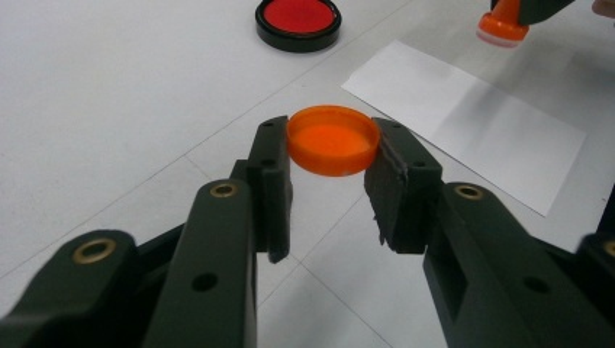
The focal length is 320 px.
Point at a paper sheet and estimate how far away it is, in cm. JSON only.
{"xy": [514, 142], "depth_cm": 20.7}
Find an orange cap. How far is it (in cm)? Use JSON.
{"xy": [501, 31], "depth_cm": 17.4}
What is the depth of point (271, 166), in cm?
8.4
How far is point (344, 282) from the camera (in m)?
0.15
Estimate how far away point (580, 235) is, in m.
0.17
